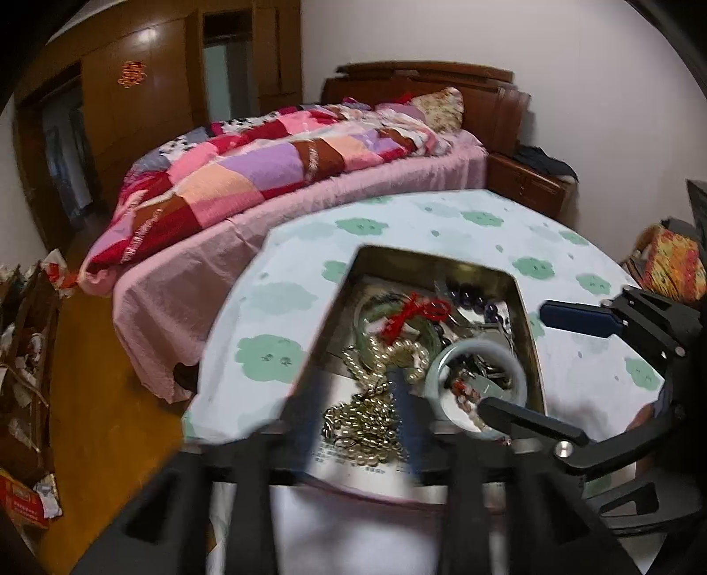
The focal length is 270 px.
1. Looking at this photo, is the spot at [181, 116] farther from the camera than the spot at [308, 170]?
Yes.
2. The spot at [401, 74] — depth?
Somewhere near 62.0 inches.
3. how far apart the spot at [337, 533] and the spot at [309, 80]
Close to 146.5 inches.
4. Which of the spot at [309, 80] and the spot at [337, 533] is the camera farther from?
Probably the spot at [309, 80].
5. i need the depth for the spot at [262, 374]
7.3 inches.
